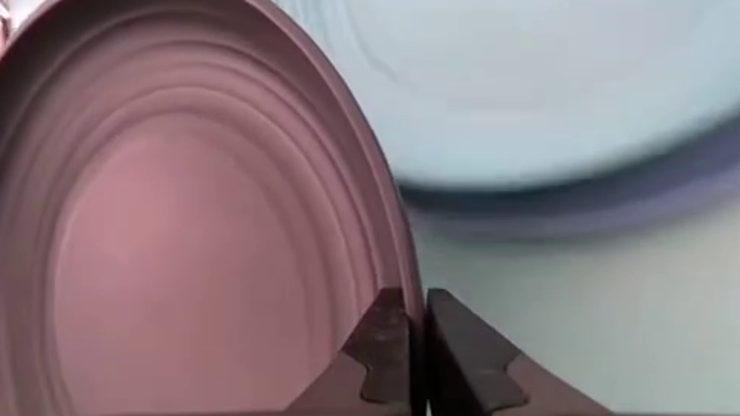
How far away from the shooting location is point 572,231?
6.83 inches

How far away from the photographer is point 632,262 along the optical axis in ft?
0.55

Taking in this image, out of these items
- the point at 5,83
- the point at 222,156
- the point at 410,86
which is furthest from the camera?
the point at 410,86

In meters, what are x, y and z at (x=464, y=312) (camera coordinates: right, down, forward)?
(0.017, 0.019, 0.090)

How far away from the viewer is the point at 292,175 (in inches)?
5.13

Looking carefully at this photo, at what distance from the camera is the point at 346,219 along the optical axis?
122mm

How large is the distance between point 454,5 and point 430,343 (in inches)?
5.90

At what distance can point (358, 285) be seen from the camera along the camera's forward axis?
0.12 m

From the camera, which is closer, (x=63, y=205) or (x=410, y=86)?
(x=63, y=205)

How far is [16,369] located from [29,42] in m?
0.11

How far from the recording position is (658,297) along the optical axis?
0.16 m

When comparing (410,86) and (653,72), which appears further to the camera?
(410,86)

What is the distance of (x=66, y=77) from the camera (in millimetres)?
158

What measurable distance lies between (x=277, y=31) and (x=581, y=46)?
4.04 inches

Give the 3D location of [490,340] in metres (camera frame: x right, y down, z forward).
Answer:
(0.019, 0.021, 0.077)

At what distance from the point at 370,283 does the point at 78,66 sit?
116 millimetres

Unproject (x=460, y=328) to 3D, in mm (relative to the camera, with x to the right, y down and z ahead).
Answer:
(15, 20, 82)

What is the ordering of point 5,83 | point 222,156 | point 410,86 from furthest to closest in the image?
1. point 410,86
2. point 5,83
3. point 222,156

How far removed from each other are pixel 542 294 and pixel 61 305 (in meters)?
0.17

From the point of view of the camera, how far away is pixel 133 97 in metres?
0.15

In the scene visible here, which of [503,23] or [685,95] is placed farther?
[503,23]

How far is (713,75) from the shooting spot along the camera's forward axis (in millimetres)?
144

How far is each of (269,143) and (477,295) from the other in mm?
101
